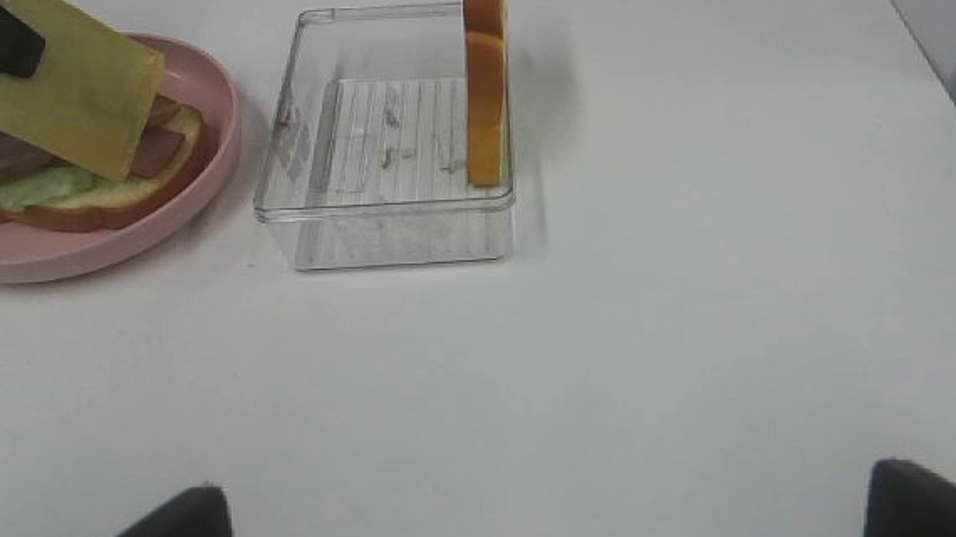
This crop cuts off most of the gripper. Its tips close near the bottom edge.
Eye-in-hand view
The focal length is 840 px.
Euclidean distance to the slice seen at (109, 205) from fingertips ... 42.2 centimeters
Euclidean distance to the pink round plate seen at (36, 255) from fingertips ... 40.9 centimeters
